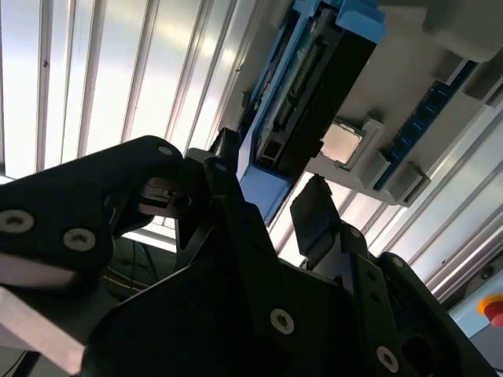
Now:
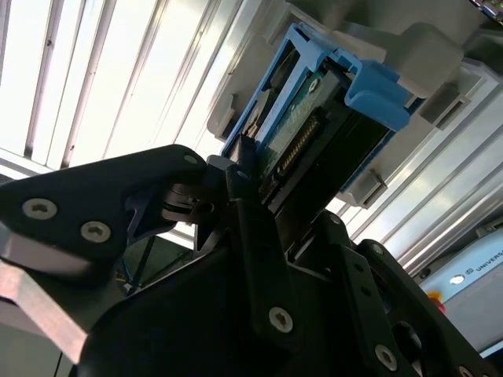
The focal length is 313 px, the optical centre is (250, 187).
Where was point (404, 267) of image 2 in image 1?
[458, 268]
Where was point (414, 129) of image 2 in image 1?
[457, 111]
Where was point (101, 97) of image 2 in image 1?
[104, 114]
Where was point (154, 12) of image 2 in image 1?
[147, 14]
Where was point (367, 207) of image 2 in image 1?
[408, 205]
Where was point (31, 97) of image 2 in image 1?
[35, 122]
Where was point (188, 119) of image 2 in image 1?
[197, 127]
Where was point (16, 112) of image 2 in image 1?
[23, 139]
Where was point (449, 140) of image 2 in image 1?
[501, 119]
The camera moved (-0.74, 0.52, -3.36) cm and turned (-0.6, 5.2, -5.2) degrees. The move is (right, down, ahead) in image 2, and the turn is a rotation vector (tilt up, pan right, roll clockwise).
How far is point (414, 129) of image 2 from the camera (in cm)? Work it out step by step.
Same point in image 1: (457, 111)
Lens distortion: small
With the camera's turn undone = (457, 111) rotated by (0.6, -5.2, 5.2) degrees = (425, 129)
Shift in x = 425 - 414 = 11 px
Pixels from centre = 425 - 250 = 175 px
Depth = (focal length · move right - pixels from centre · move ahead) / shift = (313 · (-0.74) - 175 · (-3.36)) / 11 = (-231.62 - (-588)) / 11 = 356.38 / 11 = 32.4 cm
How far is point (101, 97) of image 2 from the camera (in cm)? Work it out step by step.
Same point in image 1: (104, 114)
Lens distortion: small
With the camera's turn undone = (104, 114) rotated by (0.6, -5.2, 5.2) degrees = (75, 92)
Shift in x = 75 - 101 = -26 px
Pixels from centre = 75 - 250 = -175 px
Depth = (focal length · move right - pixels from centre · move ahead) / shift = (313 · (-0.74) - (-175) · (-3.36)) / (-26) = (-231.62 - 588) / (-26) = -819.62 / (-26) = 31.5 cm
